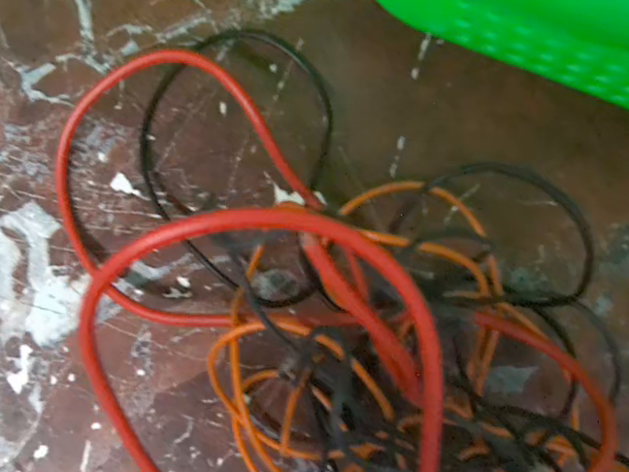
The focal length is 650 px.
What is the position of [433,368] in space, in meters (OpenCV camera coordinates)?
(0.024, 0.027, 0.144)

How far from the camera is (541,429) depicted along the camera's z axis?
0.190 metres

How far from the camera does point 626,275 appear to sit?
0.203 m

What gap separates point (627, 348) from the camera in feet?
0.658

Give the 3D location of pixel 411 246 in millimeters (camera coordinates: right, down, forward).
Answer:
(26, 4, 196)

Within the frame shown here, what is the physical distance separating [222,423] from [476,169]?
101mm

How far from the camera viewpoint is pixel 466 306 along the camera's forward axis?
19.2 centimetres

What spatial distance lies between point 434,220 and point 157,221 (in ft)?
0.265

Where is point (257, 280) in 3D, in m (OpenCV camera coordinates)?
(-0.018, 0.013, 0.190)

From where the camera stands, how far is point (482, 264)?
0.198 m

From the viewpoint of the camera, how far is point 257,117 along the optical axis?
0.619 feet

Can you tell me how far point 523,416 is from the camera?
0.627ft

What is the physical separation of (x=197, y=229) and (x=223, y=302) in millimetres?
43

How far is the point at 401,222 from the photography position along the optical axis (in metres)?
0.197

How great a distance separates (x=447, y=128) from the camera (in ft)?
0.664
